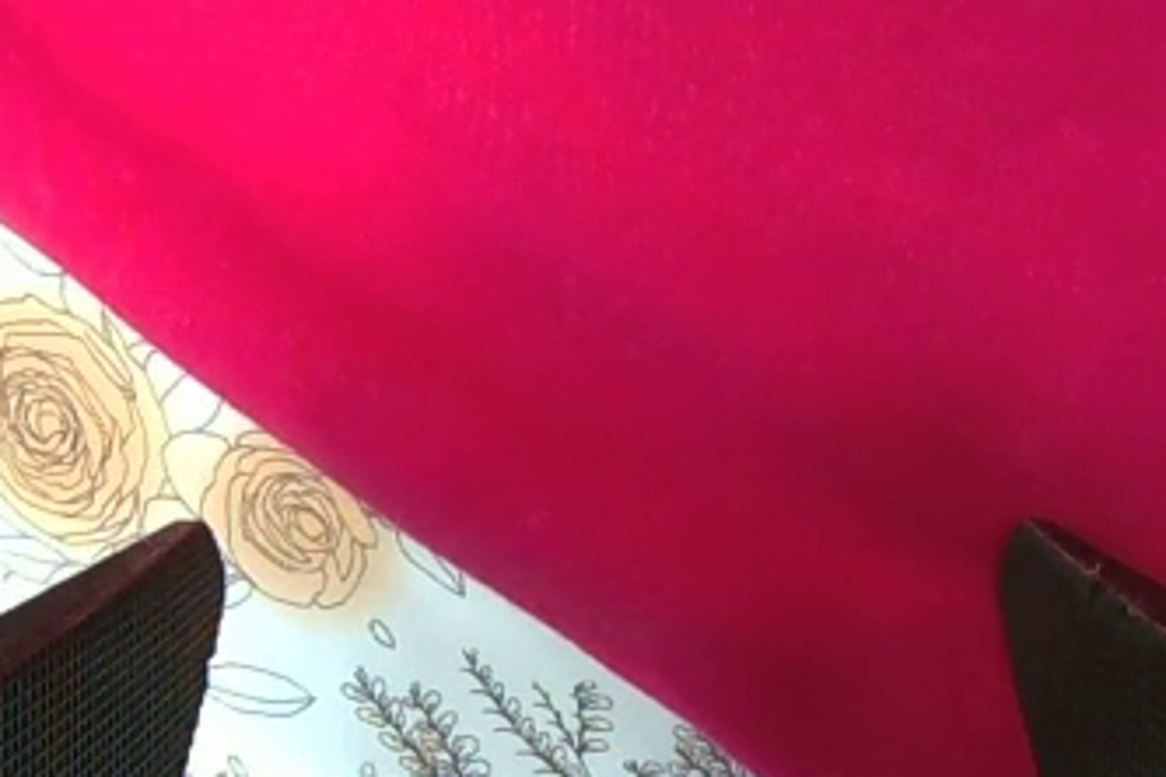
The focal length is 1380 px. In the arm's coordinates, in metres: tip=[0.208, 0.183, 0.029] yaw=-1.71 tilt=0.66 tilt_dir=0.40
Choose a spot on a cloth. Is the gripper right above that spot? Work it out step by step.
Cloth: at (786, 61)
Where the gripper would land: (662, 496)
Gap right in the picture ≈ 0.013 m
Gap up in the picture ≈ 0.051 m
Picture right, in the arm's axes = (cos(yaw), sin(yaw)) = (cos(-1.71), sin(-1.71)) = (-0.139, -0.990)
Picture up, in the arm's axes = (-sin(yaw), cos(yaw)) = (0.990, -0.139)
Move = gap right × picture right + gap up × picture up = 0.013 × (-0.139, -0.990) + 0.051 × (0.990, -0.139) = (0.049, -0.020) m
New position = tip + move = (0.208, 0.183) + (0.049, -0.020) = (0.257, 0.163) m
Length of the move = √(0.049² + (-0.020)²) = 0.053 m
Lined up (within 0.02 m)? 0.053 ≥ 0.02, so no
